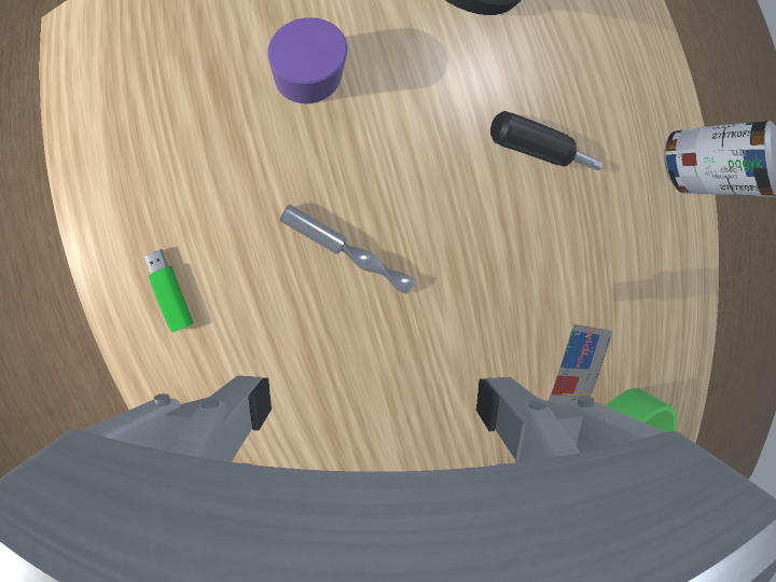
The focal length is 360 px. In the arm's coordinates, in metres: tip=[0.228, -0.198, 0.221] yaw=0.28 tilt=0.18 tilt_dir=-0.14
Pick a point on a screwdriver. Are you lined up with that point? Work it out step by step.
Screwdriver: at (538, 140)
Spot straight below the gripper: (342, 305)
Offset right in the image ≈ 0.124 m
Offset up in the image ≈ 0.113 m
Image right, in the arm's axes = (cos(yaw), sin(yaw)) = (cos(0.28), sin(0.28)) = (0.961, 0.276)
Image up, in the arm's axes = (-sin(yaw), cos(yaw)) = (-0.276, 0.961)
Move = offset right · image right + offset up · image up = 0.124 · (0.961, 0.276) + 0.113 · (-0.276, 0.961) = (0.088, 0.143) m
Goal = tip + move = (0.228, -0.198) + (0.088, 0.143) = (0.316, -0.055) m
Length of the move = √(0.088² + 0.143²) = 0.168 m
Lined up (within 0.02 m)? 0.168 ≥ 0.02, so no
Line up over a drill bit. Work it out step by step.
Drill bit: at (337, 244)
Spot straight below the gripper: (342, 305)
Offset right in the image ≈ -0.003 m
Offset up in the image ≈ 0.040 m
Image right, in the arm's axes = (cos(yaw), sin(yaw)) = (cos(0.28), sin(0.28)) = (0.961, 0.276)
Image up, in the arm's axes = (-sin(yaw), cos(yaw)) = (-0.276, 0.961)
Move = offset right · image right + offset up · image up = -0.003 · (0.961, 0.276) + 0.040 · (-0.276, 0.961) = (-0.014, 0.038) m
Goal = tip + move = (0.228, -0.198) + (-0.014, 0.038) = (0.214, -0.160) m
Length of the move = √((-0.014)² + 0.038²) = 0.040 m
Lined up before the move (within 0.02 m)? 0.040 ≥ 0.02, so no
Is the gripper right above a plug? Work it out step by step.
Plug: at (167, 292)
Spot straight below the gripper: (342, 305)
Offset right in the image ≈ -0.112 m
Offset up in the image ≈ 0.013 m
Image right, in the arm's axes = (cos(yaw), sin(yaw)) = (cos(0.28), sin(0.28)) = (0.961, 0.276)
Image up, in the arm's axes = (-sin(yaw), cos(yaw)) = (-0.276, 0.961)
Move = offset right · image right + offset up · image up = -0.112 · (0.961, 0.276) + 0.013 · (-0.276, 0.961) = (-0.111, -0.018) m
Goal = tip + move = (0.228, -0.198) + (-0.111, -0.018) = (0.117, -0.216) m
Length of the move = √((-0.111)² + (-0.018)²) = 0.112 m
Lined up (within 0.02 m)? 0.112 ≥ 0.02, so no
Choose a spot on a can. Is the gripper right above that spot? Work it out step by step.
Can: at (723, 160)
Spot straight below the gripper: (342, 305)
Offset right in the image ≈ 0.305 m
Offset up in the image ≈ 0.132 m
Image right, in the arm's axes = (cos(yaw), sin(yaw)) = (cos(0.28), sin(0.28)) = (0.961, 0.276)
Image up, in the arm's axes = (-sin(yaw), cos(yaw)) = (-0.276, 0.961)
Move = offset right · image right + offset up · image up = 0.305 · (0.961, 0.276) + 0.132 · (-0.276, 0.961) = (0.257, 0.211) m
Goal = tip + move = (0.228, -0.198) + (0.257, 0.211) = (0.485, 0.013) m
Length of the move = √(0.257² + 0.211²) = 0.333 m
Lined up (within 0.02 m)? 0.333 ≥ 0.02, so no
